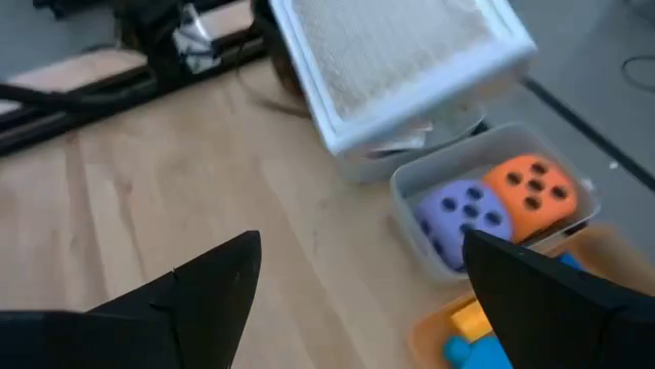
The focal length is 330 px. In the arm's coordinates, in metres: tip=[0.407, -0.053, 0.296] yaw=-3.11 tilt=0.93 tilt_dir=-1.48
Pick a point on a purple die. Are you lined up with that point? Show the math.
Purple die: at (461, 217)
Where the gripper would land if it went straight down: (361, 349)
Error right in the picture ≈ 0.108 m
Error up in the picture ≈ 0.113 m
Picture right, in the arm's axes = (cos(yaw), sin(yaw)) = (cos(-3.11), sin(-3.11)) = (-1.000, -0.032)
Picture up, in the arm's axes = (-sin(yaw), cos(yaw)) = (0.032, -1.000)
Move = error right × picture right + error up × picture up = 0.108 × (-1.000, -0.032) + 0.113 × (0.032, -1.000) = (-0.104, -0.116) m
New position = tip + move = (0.407, -0.053) + (-0.104, -0.116) = (0.303, -0.169) m
Distance to move = √((-0.104)² + (-0.116)²) = 0.156 m
Lined up (within 0.02 m)? 0.156 ≥ 0.02, so no
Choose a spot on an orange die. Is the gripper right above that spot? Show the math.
Orange die: at (532, 185)
Where the gripper would land if it went straight down: (361, 349)
Error right in the picture ≈ 0.195 m
Error up in the picture ≈ 0.154 m
Picture right, in the arm's axes = (cos(yaw), sin(yaw)) = (cos(-3.11), sin(-3.11)) = (-1.000, -0.032)
Picture up, in the arm's axes = (-sin(yaw), cos(yaw)) = (0.032, -1.000)
Move = error right × picture right + error up × picture up = 0.195 × (-1.000, -0.032) + 0.154 × (0.032, -1.000) = (-0.190, -0.160) m
New position = tip + move = (0.407, -0.053) + (-0.190, -0.160) = (0.217, -0.213) m
Distance to move = √((-0.190)² + (-0.160)²) = 0.248 m
Lined up (within 0.02 m)? 0.248 ≥ 0.02, so no
